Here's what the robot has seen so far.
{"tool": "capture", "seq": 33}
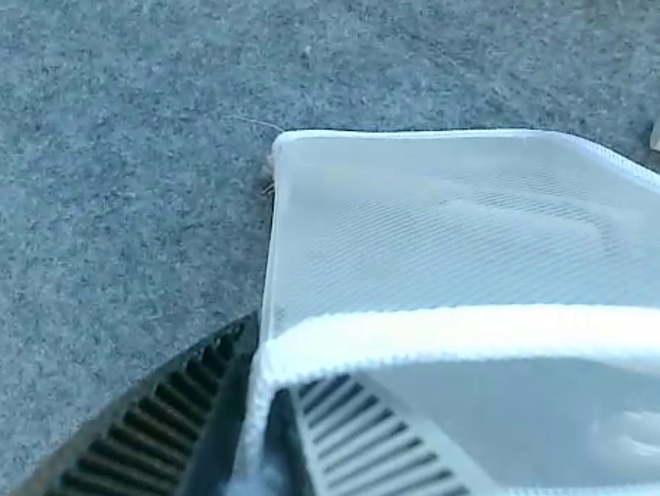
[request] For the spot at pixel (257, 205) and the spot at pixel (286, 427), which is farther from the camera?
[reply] the spot at pixel (257, 205)
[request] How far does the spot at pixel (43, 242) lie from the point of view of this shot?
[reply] 11.7 inches
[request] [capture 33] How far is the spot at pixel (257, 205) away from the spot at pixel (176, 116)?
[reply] 2.4 inches
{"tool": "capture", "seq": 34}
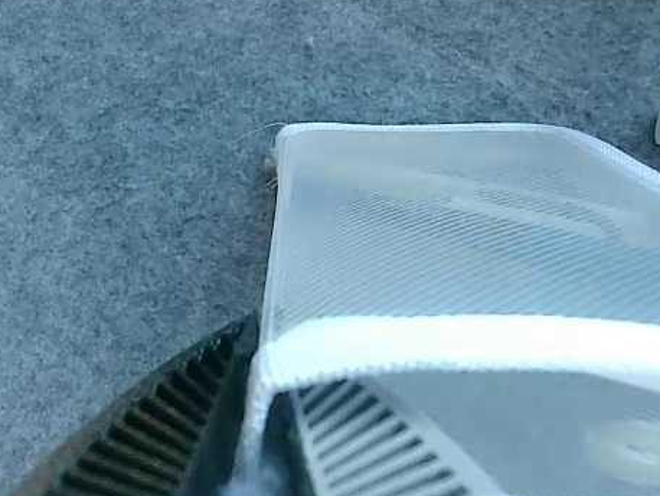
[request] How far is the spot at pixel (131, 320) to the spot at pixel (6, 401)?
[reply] 2.5 inches
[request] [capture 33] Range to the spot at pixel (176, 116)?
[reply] 12.2 inches
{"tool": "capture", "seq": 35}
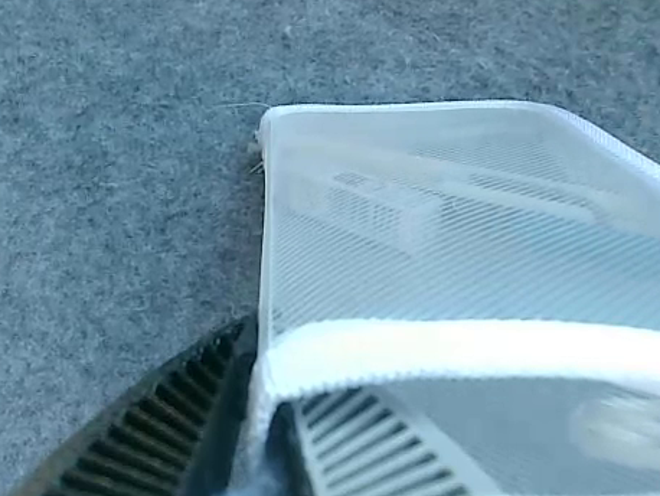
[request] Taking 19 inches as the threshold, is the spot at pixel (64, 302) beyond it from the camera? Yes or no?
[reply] no
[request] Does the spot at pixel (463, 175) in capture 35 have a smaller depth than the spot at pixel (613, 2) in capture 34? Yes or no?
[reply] yes
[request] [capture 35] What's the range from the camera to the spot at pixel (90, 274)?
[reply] 11.2 inches
